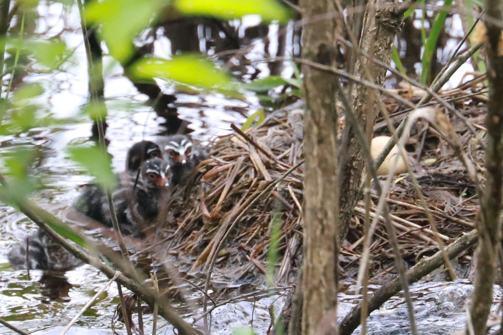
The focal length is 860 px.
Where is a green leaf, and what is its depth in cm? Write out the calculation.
Pixel: (184, 72)
Endpoints: (133, 65), (231, 78)
Size in the image = sqrt((231 - 133)**2 + (78 - 65)**2) = 99 px
Physical size ~ 6.2 cm
Distance = focal length * physical size / size in the image = 860 * 6.2 / 99 = 53.9 cm
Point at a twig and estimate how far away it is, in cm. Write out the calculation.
Pixel: (234, 224)
Endpoints: (203, 311), (301, 161)
Size in the image = sqrt((301 - 203)**2 + (311 - 161)**2) = 179 px
Physical size ~ 18.1 cm
Distance = focal length * physical size / size in the image = 860 * 18.1 / 179 = 87.0 cm
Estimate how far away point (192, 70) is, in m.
0.534
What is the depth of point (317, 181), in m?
0.621
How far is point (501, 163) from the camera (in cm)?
60.8
